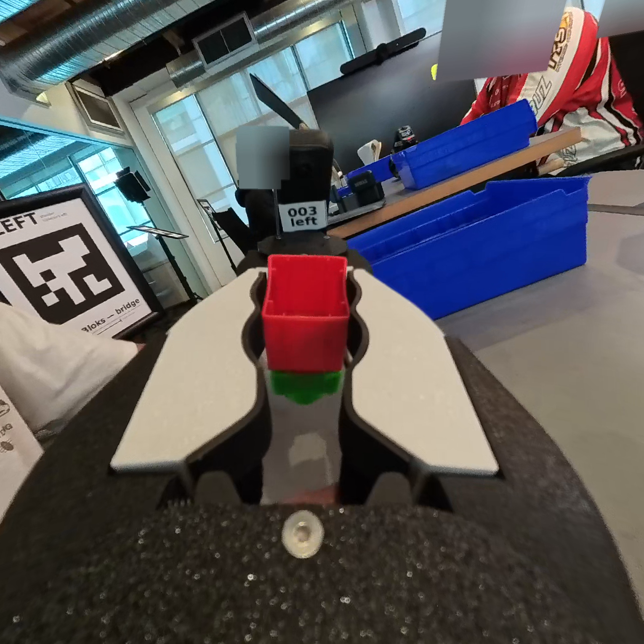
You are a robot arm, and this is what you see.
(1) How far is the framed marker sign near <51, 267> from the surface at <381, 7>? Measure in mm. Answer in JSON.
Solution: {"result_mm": 5178}
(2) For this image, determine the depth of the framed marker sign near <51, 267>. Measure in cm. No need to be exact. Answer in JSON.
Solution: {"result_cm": 58}
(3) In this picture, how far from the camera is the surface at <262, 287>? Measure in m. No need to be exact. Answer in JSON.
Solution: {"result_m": 0.12}
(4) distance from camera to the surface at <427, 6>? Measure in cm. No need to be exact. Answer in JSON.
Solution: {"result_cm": 395}
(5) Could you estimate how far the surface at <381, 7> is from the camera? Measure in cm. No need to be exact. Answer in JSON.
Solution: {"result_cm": 393}
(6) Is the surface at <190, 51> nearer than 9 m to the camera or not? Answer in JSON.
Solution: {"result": true}
